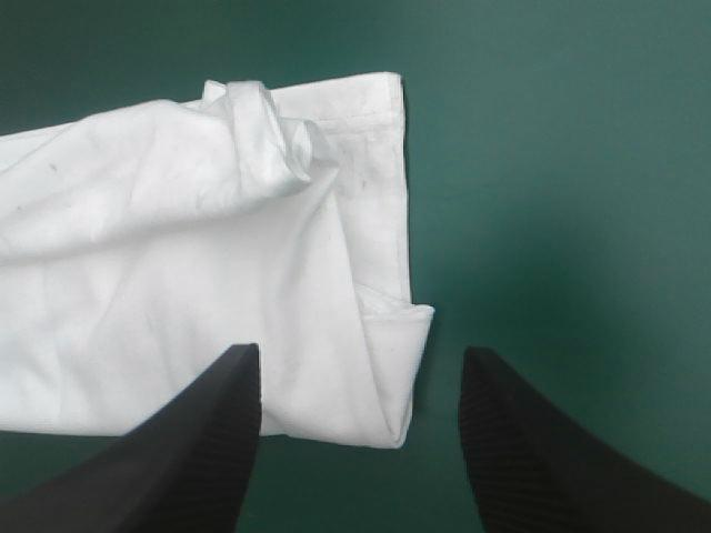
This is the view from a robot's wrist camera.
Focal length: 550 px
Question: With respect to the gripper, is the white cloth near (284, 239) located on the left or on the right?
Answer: From what I can see, left.

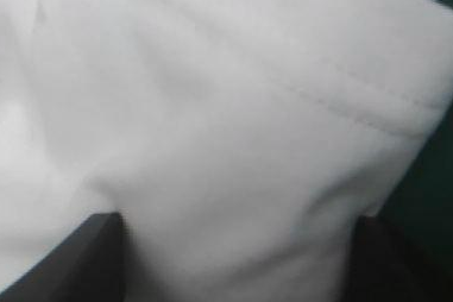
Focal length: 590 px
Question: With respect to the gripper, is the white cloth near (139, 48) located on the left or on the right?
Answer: From what I can see, left.

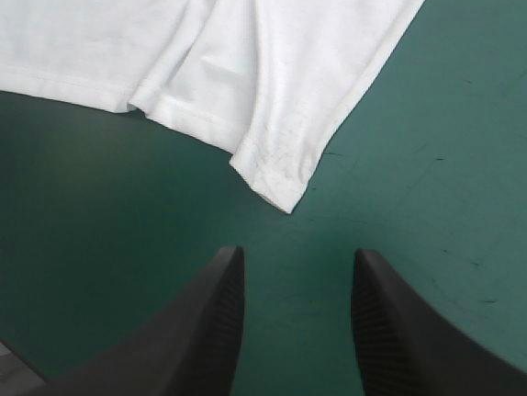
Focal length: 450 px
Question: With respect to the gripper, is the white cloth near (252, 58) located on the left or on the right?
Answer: From what I can see, left.

